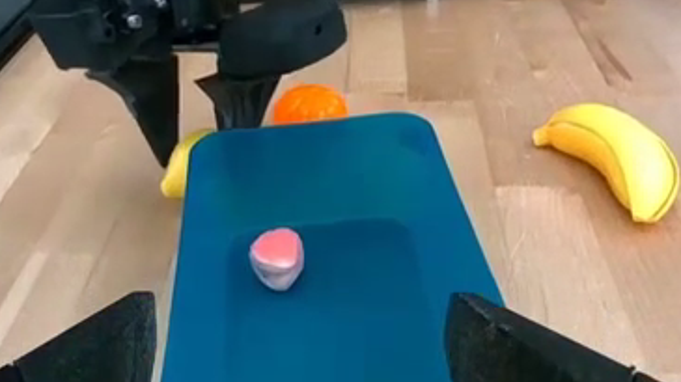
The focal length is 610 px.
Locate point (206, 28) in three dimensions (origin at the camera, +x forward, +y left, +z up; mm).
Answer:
(313, 71, 85)

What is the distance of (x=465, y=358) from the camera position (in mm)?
100

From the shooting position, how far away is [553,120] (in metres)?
0.41

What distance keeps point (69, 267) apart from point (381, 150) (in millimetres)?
196

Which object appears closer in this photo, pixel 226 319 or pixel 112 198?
pixel 226 319

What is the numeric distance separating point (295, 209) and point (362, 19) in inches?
11.57

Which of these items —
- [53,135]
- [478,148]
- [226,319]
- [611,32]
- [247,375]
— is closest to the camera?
[247,375]

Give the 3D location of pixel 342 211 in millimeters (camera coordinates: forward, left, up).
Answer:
(357, 0, -12)

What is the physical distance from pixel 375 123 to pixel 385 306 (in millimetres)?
99

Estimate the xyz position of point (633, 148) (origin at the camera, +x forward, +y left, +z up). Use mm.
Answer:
(363, -160, 23)

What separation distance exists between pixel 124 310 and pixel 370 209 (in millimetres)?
273

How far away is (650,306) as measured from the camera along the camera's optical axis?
311 mm

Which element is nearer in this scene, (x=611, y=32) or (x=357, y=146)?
(x=357, y=146)

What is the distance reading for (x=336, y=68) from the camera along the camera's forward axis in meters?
0.52

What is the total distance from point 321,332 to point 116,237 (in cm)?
14.9

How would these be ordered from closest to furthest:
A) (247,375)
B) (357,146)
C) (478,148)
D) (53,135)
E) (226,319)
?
(247,375), (226,319), (357,146), (478,148), (53,135)

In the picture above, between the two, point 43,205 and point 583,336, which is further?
point 43,205

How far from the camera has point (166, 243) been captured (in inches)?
14.01

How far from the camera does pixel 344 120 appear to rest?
1.099 feet

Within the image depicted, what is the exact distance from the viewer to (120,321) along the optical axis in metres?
0.08

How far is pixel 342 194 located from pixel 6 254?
21.3cm

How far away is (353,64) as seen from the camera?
520mm

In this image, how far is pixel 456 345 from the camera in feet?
0.34
